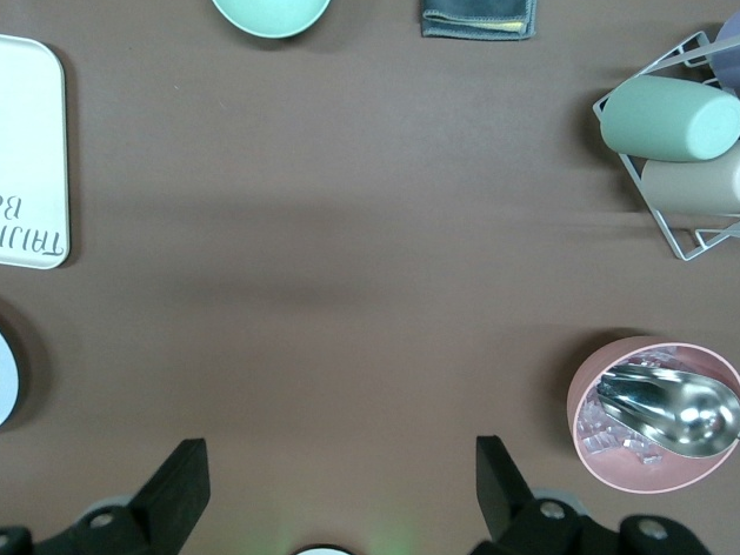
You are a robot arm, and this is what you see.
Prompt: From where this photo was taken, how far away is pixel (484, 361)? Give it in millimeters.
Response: Roughly 601 millimeters.

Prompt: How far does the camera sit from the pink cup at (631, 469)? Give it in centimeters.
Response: Estimated at 57.2 centimeters.

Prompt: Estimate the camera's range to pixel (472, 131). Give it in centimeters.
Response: Depth: 52.8 centimeters.

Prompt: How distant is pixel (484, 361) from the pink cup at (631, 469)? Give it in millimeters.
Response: About 228 millimeters, straight-line.

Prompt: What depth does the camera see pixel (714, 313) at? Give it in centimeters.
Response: Pixel (714, 313) sits about 57.7 centimeters away.

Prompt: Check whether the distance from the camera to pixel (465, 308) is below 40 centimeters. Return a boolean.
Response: false

